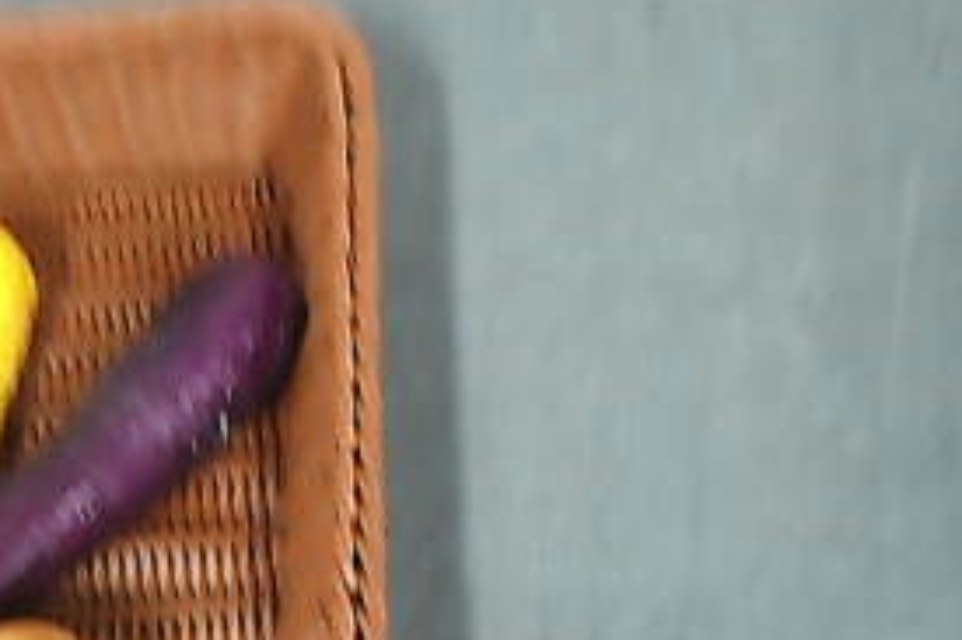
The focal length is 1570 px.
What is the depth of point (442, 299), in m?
0.52
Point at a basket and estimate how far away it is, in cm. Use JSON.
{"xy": [152, 141], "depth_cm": 52.6}
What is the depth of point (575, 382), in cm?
50.7
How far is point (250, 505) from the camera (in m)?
0.50
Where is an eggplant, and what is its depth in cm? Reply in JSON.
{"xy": [222, 344], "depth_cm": 46.4}
